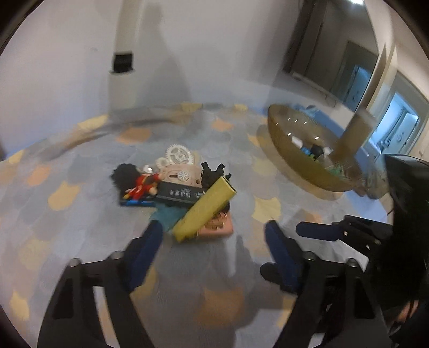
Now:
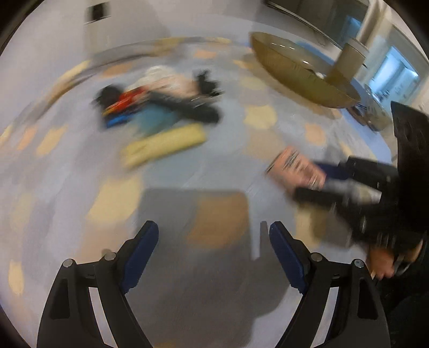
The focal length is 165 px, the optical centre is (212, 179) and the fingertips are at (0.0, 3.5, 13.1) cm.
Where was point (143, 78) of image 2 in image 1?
[162, 160]
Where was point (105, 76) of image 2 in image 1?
[124, 139]
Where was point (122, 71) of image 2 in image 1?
[141, 138]
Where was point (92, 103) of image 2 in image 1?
[108, 172]
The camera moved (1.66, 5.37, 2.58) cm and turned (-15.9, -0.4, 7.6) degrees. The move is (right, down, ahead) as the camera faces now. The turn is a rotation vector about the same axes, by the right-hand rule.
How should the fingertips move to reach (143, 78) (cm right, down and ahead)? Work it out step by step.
Match in image 1: (162, 160)
Lens distortion: too large to triangulate
Depth by eye ~ 16.8 cm
Right of the camera ~ -8.8 cm
Down from the camera ~ -12.7 cm
From the fingertips = (right, down, depth) - fingertips = (-8.8, -12.7, 16.8) - (0.0, 3.5, 13.1) = (-8.8, -16.2, 3.7) cm
Between the fingers? no
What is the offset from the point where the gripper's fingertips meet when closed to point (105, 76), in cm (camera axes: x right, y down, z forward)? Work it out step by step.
Match in image 1: (124, 139)
Lens distortion: too large to triangulate
Depth by eye ~ 17.3 cm
Right of the camera ~ -16.1 cm
Down from the camera ~ -15.4 cm
From the fingertips = (right, down, depth) - fingertips = (-16.1, -15.4, 17.3) - (0.0, 3.5, 13.1) = (-16.1, -18.9, 4.2) cm
Between the fingers? no
